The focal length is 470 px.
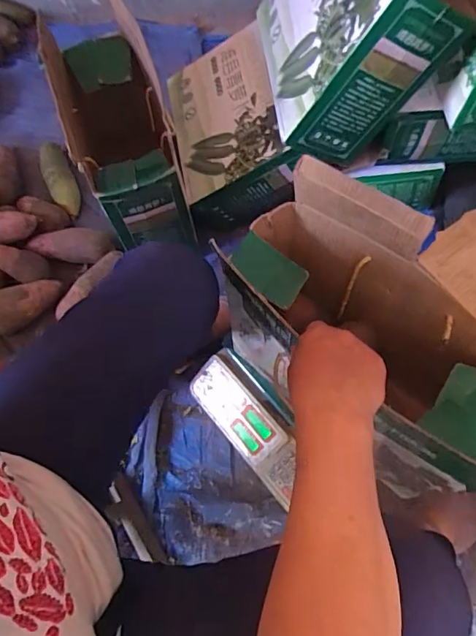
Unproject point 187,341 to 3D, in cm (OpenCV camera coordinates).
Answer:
(-5.2, 2.4, 48.4)

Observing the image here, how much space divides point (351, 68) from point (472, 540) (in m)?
0.703

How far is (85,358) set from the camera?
0.477 metres

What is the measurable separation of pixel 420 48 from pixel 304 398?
0.505 m

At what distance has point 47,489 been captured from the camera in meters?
0.409

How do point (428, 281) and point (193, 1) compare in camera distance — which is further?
point (193, 1)

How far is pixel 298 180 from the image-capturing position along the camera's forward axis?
21.33 inches

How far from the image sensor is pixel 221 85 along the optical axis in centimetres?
88.4

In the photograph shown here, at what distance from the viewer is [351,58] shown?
604 millimetres

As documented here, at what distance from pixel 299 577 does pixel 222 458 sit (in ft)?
1.742

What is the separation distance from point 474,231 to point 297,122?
0.303 metres

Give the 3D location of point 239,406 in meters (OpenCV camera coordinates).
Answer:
(0.003, 0.148, 0.778)

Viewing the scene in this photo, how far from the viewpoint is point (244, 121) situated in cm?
83.4

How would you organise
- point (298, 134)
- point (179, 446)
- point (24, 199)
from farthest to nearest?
point (24, 199) > point (179, 446) > point (298, 134)

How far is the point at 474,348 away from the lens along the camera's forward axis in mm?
536

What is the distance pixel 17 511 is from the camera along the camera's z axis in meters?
0.323

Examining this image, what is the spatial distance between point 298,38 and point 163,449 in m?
0.682

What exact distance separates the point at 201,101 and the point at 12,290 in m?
0.499

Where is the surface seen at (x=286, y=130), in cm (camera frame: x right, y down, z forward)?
(7.2, -27.7, 69.2)

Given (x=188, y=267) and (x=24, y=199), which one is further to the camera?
(x=24, y=199)

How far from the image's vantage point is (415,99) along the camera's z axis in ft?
2.377

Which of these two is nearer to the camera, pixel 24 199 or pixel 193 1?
pixel 24 199

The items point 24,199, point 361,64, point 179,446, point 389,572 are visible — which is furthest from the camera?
point 24,199
